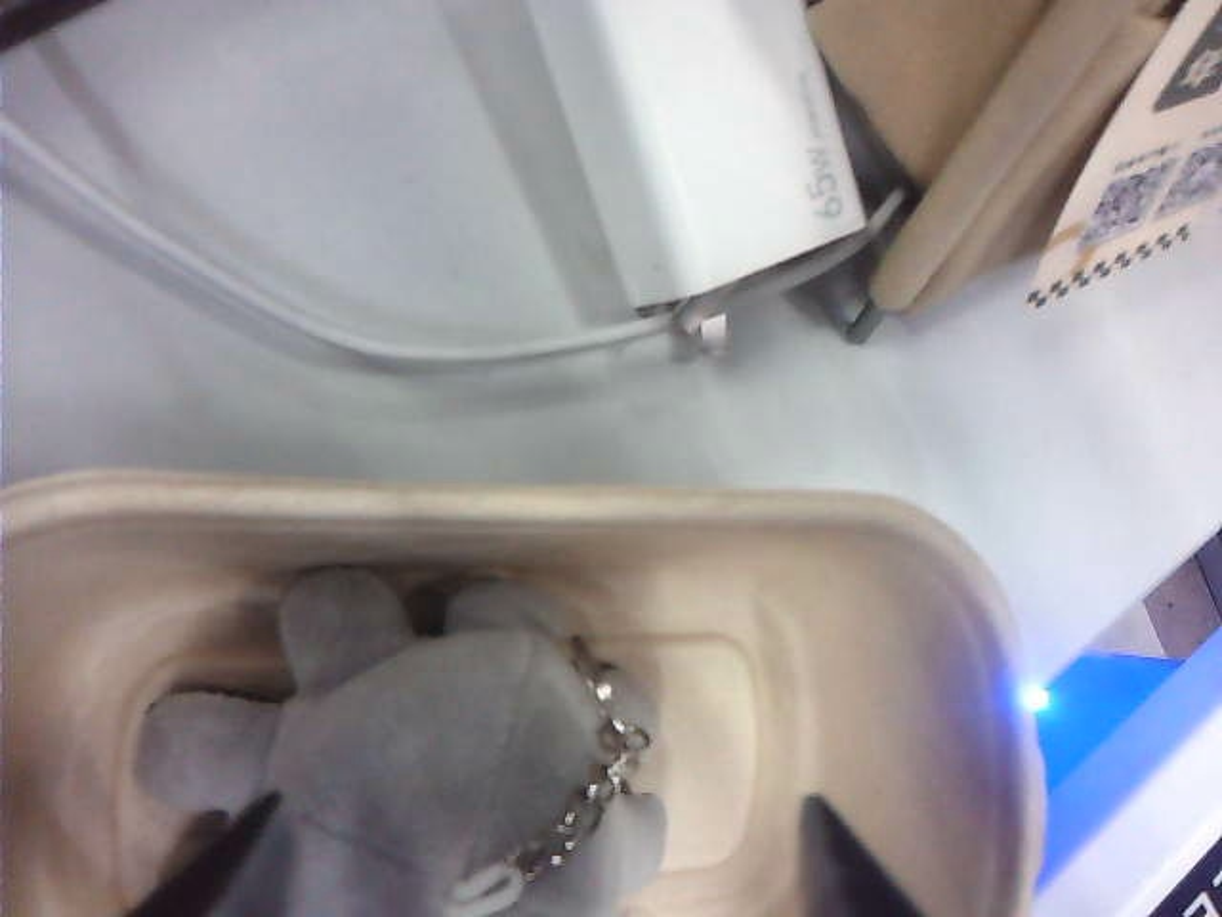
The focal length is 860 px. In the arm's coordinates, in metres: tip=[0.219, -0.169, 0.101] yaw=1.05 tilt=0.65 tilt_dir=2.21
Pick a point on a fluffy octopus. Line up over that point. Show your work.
Fluffy octopus: pixel (413, 755)
Where the gripper would land: (504, 749)
Gap right in the image ≈ -0.013 m
Gap up in the image ≈ 0.000 m
Image right, in the arm's axes = (cos(yaw), sin(yaw)) = (cos(1.05), sin(1.05)) = (0.498, 0.867)
Image up, in the arm's axes = (-sin(yaw), cos(yaw)) = (-0.867, 0.498)
Move = gap right × image right + gap up × image up = -0.013 × (0.498, 0.867) + 0.000 × (-0.867, 0.498) = (-0.006, -0.011) m
Goal = tip + move = (0.219, -0.169) + (-0.006, -0.011) = (0.213, -0.180) m
Distance to move = √((-0.006)² + (-0.011)²) = 0.013 m
Lined up before the move (within 0.02 m)? 0.013 < 0.02, so yes
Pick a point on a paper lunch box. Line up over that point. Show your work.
Paper lunch box: pixel (917, 572)
Where the gripper would land: (504, 749)
Gap right in the image ≈ 0.076 m
Gap up in the image ≈ 0.025 m
Image right, in the arm's axes = (cos(yaw), sin(yaw)) = (cos(1.05), sin(1.05)) = (0.498, 0.867)
Image up, in the arm's axes = (-sin(yaw), cos(yaw)) = (-0.867, 0.498)
Move = gap right × image right + gap up × image up = 0.076 × (0.498, 0.867) + 0.025 × (-0.867, 0.498) = (0.016, 0.078) m
Goal = tip + move = (0.219, -0.169) + (0.016, 0.078) = (0.235, -0.091) m
Distance to move = √(0.016² + 0.078²) = 0.080 m
Lined up before the move (within 0.02 m)? 0.080 ≥ 0.02, so no
